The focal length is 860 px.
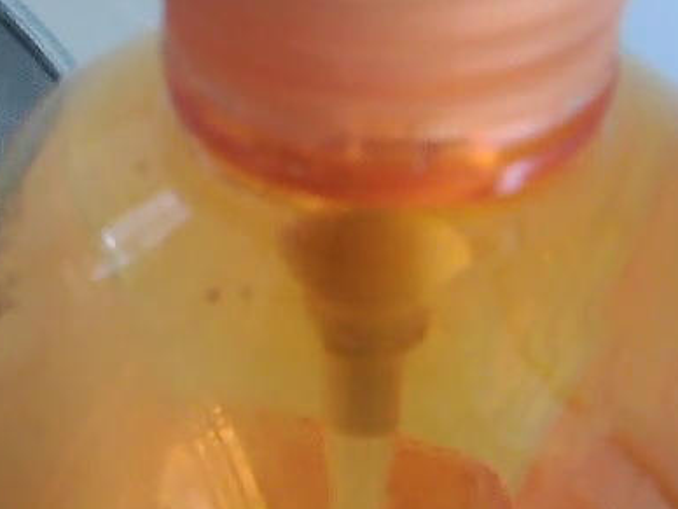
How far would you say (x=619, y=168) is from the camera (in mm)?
403

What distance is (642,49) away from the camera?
42.2 cm

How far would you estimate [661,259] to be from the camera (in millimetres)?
389

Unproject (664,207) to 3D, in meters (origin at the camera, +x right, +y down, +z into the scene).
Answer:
(0.153, -0.022, 0.400)

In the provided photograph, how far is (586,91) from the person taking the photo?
41.6cm

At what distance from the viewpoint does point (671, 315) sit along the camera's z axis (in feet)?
1.241

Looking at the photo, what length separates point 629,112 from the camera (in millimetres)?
420

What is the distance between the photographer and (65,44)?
1.036 ft

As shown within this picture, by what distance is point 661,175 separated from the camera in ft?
1.335

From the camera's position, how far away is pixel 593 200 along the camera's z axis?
39.1 centimetres
